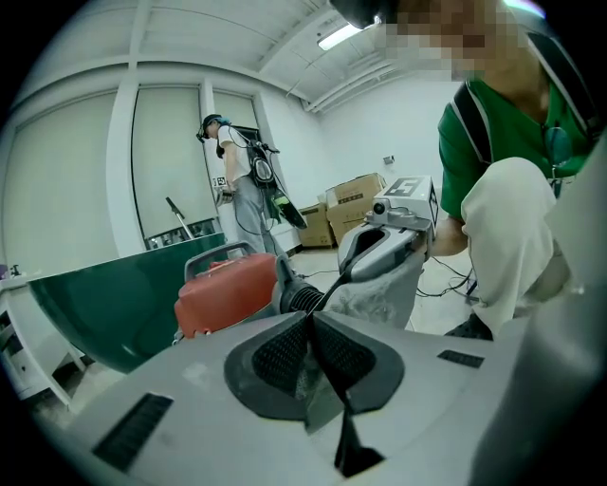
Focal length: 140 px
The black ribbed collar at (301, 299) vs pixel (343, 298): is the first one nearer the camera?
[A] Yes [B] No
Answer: B
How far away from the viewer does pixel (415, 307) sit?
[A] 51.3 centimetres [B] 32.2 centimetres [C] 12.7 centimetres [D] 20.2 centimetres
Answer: A
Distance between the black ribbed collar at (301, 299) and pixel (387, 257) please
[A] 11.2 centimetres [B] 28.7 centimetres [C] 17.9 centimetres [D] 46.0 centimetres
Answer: A
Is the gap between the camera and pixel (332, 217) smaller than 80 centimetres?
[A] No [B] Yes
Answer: A
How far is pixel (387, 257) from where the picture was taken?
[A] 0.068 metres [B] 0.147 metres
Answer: B
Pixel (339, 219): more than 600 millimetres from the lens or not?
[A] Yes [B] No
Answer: A
